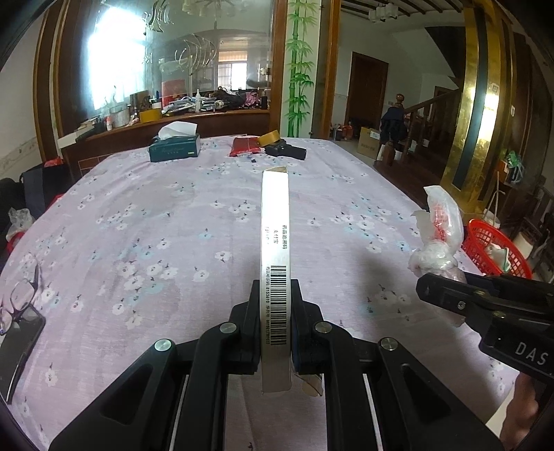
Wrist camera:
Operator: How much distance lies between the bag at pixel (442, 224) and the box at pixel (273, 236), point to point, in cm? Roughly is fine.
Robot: 13 cm
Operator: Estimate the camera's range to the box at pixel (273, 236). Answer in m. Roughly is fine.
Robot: 0.10 m
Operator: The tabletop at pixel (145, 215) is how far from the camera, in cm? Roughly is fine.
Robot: 31 cm
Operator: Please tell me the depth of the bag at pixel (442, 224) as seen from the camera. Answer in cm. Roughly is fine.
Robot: 12 cm
